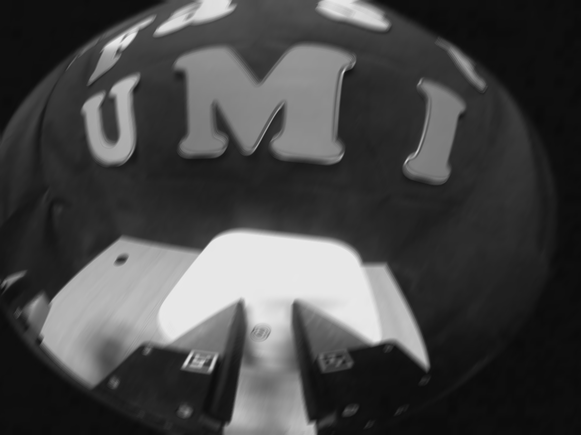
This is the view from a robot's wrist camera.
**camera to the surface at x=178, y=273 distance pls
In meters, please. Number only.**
0.469

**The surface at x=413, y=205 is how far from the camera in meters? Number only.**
0.427

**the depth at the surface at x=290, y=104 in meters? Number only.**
0.288

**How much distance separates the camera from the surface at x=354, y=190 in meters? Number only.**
0.410

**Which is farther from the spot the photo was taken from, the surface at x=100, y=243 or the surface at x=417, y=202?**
surface at x=100, y=243

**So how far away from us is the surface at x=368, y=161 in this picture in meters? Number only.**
0.366

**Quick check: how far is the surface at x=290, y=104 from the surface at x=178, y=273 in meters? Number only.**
0.554

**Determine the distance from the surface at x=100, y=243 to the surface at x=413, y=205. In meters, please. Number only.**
1.187

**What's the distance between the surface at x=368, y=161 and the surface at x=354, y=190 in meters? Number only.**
0.080

